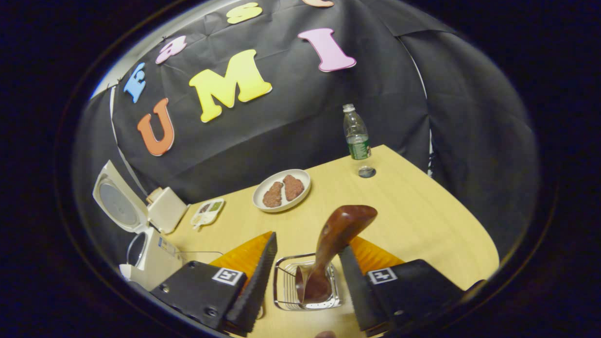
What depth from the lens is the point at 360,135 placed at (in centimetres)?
36.5

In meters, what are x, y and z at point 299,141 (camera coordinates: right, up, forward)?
(-0.004, 0.129, 0.641)

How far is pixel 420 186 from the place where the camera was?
293 millimetres

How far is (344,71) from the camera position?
519mm

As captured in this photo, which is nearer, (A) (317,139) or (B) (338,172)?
(B) (338,172)

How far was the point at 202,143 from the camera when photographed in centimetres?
61.8

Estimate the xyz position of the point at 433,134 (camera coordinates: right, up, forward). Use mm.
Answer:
(716, 217, 594)

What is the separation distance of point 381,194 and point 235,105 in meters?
0.648

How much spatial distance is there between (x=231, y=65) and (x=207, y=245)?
31.71 inches

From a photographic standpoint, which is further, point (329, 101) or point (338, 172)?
point (329, 101)

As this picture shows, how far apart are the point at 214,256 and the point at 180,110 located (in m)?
0.731

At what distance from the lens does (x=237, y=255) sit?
0.304 ft

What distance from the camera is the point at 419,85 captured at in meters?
0.510

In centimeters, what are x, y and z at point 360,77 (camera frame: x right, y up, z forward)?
(25.6, 44.9, 53.0)

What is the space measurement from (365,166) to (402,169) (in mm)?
114

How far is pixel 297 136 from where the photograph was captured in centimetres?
63.3

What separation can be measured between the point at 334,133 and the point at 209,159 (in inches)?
23.00

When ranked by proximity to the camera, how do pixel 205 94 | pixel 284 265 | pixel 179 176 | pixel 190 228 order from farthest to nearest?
1. pixel 179 176
2. pixel 205 94
3. pixel 190 228
4. pixel 284 265

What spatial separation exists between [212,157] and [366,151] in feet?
2.088

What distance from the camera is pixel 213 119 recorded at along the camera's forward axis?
0.589m

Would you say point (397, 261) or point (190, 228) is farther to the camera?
point (190, 228)

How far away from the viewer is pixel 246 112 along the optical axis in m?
0.587

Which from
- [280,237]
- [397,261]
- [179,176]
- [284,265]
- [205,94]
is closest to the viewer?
[397,261]
